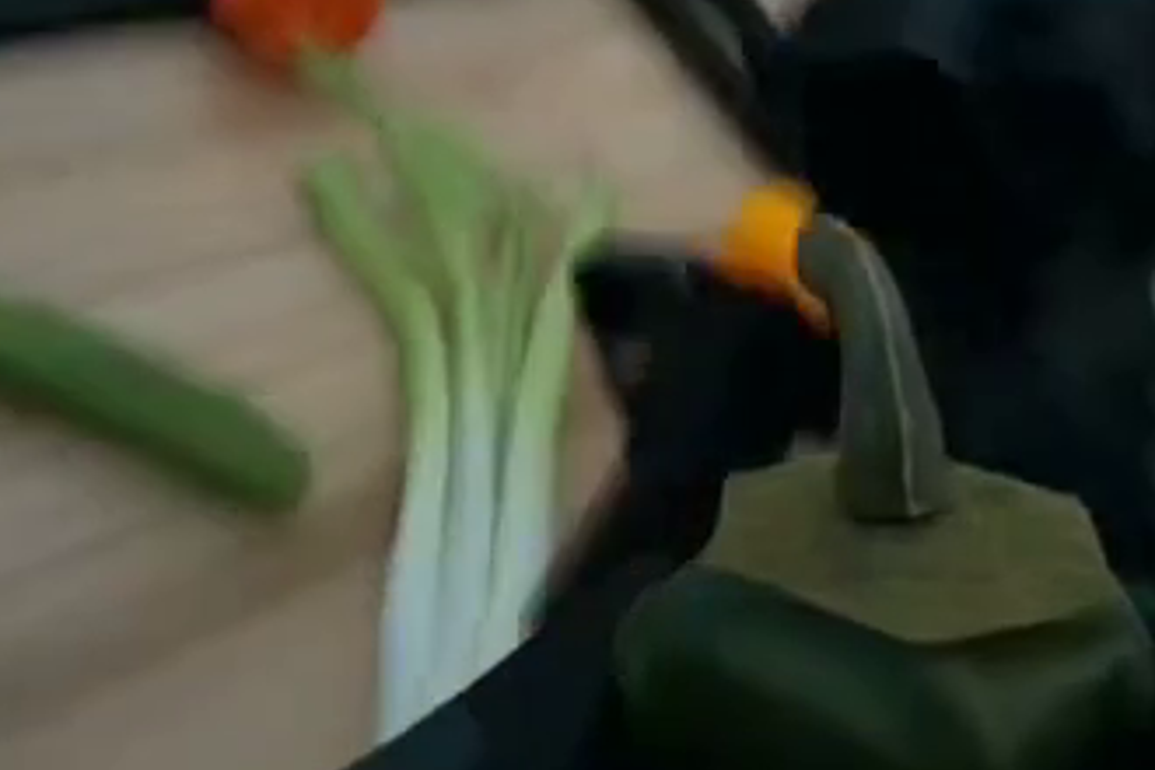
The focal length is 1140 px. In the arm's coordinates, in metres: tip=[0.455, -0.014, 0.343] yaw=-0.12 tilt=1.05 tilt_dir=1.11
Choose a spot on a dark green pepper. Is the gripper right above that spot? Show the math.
Dark green pepper: at (887, 698)
Spot straight below the gripper: (854, 617)
Offset right in the picture ≈ -0.016 m (measured parallel to the ground, though from here the point appears right of the landing spot)
Offset up in the picture ≈ -0.019 m
Picture right, in the arm's axes = (cos(yaw), sin(yaw)) = (cos(-0.12), sin(-0.12)) = (0.993, -0.120)
Picture up, in the arm's axes = (-sin(yaw), cos(yaw)) = (0.120, 0.993)
Move = offset right × picture right + offset up × picture up = -0.016 × (0.993, -0.120) + (-0.019) × (0.120, 0.993) = (-0.018, -0.017) m
Goal = tip + move = (0.455, -0.014) + (-0.018, -0.017) = (0.437, -0.031) m
Length of the move = √((-0.018)² + (-0.017)²) = 0.025 m
Lined up (within 0.02 m)? 0.025 ≥ 0.02, so no
